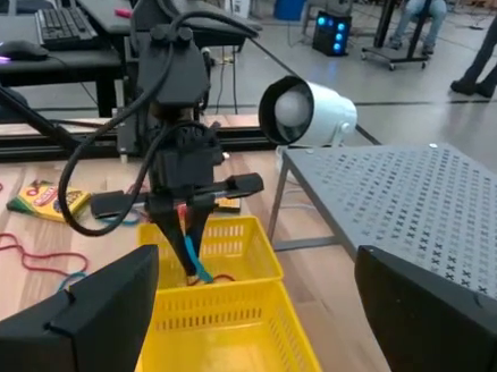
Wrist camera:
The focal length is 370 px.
### how much distance between gripper fingers and the yellow basket at pixel x=226, y=343
Roughly is fine.
312 mm.

